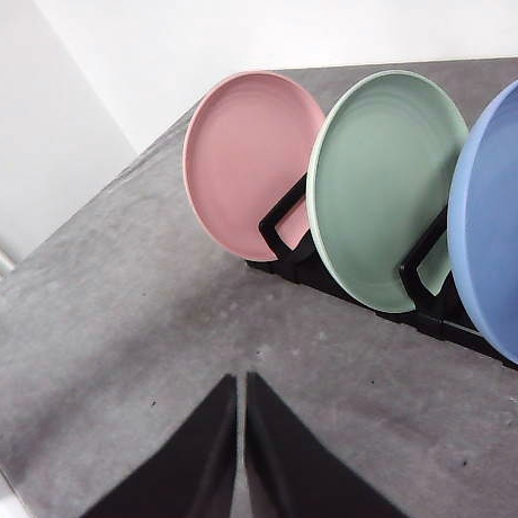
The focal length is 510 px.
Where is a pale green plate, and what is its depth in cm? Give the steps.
Pixel: (391, 140)
Endpoints: (344, 289), (411, 74)
Apparent span = sqrt((411 - 344)^2 + (289 - 74)^2) = 225 px
Actual span: about 18.6 cm
Depth = focal length * actual span / apparent span = 510 * 18.6 / 225 = 42.2 cm
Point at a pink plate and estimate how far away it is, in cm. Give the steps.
Pixel: (256, 124)
Endpoints: (215, 239), (274, 74)
Apparent span = sqrt((274 - 215)^2 + (239 - 74)^2) = 175 px
Actual span: about 18.7 cm
Depth = focal length * actual span / apparent span = 510 * 18.7 / 175 = 54.5 cm
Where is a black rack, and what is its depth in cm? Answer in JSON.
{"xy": [438, 315], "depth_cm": 42.5}
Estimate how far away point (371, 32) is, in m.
0.79
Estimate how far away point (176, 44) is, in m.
1.15
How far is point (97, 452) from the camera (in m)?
0.52
